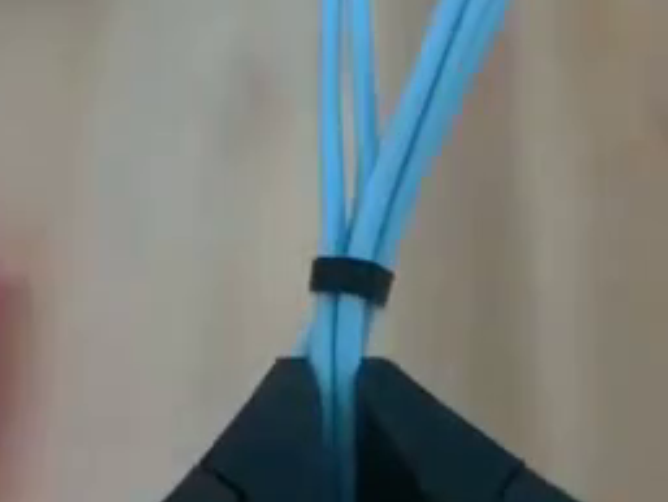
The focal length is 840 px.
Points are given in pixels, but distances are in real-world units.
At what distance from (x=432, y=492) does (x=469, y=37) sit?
0.063 m

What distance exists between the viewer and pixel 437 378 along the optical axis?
20.2 centimetres

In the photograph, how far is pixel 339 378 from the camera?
101 millimetres

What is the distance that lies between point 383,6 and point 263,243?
0.280ft

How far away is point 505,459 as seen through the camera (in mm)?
79

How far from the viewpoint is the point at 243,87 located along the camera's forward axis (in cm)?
25.2

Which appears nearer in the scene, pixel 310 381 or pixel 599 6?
pixel 310 381

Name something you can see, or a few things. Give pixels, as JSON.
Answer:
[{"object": "black tie", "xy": [339, 277]}]

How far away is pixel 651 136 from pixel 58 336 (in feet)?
0.538

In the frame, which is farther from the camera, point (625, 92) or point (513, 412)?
point (625, 92)

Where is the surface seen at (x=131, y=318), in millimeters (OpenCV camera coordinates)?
(-55, 18, 222)

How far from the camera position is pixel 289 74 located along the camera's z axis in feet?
0.826

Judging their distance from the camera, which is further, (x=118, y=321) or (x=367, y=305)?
(x=118, y=321)

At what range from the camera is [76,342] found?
0.222 metres

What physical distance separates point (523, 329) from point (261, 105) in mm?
100

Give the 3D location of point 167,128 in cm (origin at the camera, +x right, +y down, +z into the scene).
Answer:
(-5.0, -3.7, 25.0)

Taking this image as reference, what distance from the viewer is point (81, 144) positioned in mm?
253

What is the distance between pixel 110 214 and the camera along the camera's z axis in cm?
23.9
